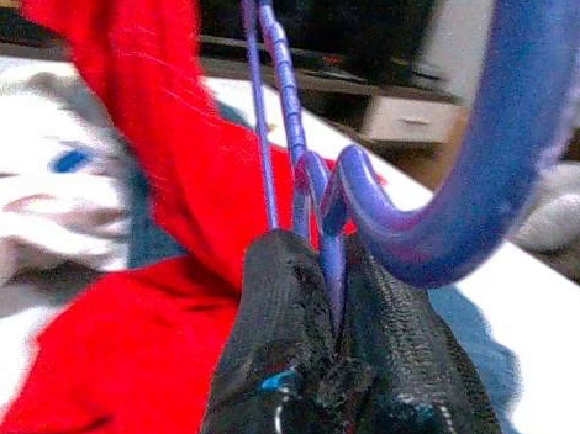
From the spot at pixel (261, 255), how far is the spot at pixel (169, 281), in centimetres? A rough figure will do. Answer: 32
Looking at this photo, would you say the spot at pixel (157, 332) is nearer to the camera than the spot at pixel (325, 359)? Answer: no
Is the separation between the spot at pixel (272, 311) and the camera under 10 centimetres? Answer: yes
Along the camera's viewing axis, how much farther is the spot at pixel (153, 69) than the spot at pixel (261, 255), in centimetres? A rough figure will do. Answer: 25
Find the distance between the spot at pixel (169, 281) and the camera. I need it in centimetres. A rough figure will do. Answer: 39
How far off is the spot at pixel (337, 260) from whoever took this picture, in centimetres? A rough figure will do. Answer: 8
Distance of the spot at pixel (153, 69) relative to the spot at pixel (272, 311), in centimetres? A rough figure will do. Answer: 30
Estimate the true distance between the spot at pixel (157, 332) and the spot at pixel (325, 359). I need it in centimetres. A rough figure will do. Answer: 31
